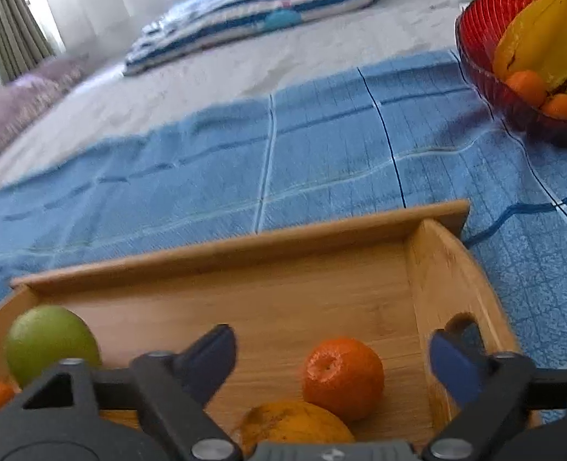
(1) Determine whether pixel (453, 180) or pixel (152, 194) is closer to the camera. Use a full sentence.
Solution: The nearer to the camera, of pixel (453, 180) and pixel (152, 194), is pixel (453, 180).
(2) Quick sanity check: pixel (393, 64) more than 900 mm out from the camera? Answer yes or no.
Solution: no
(3) Distance of pixel (381, 241) from the lens, in millimeters? Use a full sentence.
Solution: Pixel (381, 241) has a depth from the camera of 232 mm.
